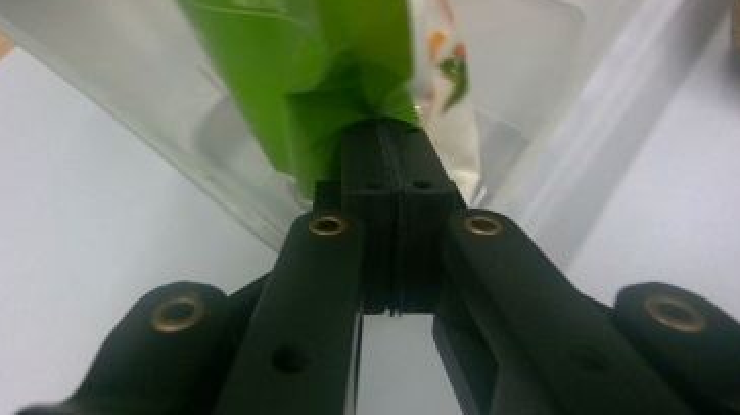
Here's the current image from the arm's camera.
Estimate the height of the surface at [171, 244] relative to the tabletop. 0 mm
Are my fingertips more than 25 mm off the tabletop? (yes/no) Yes
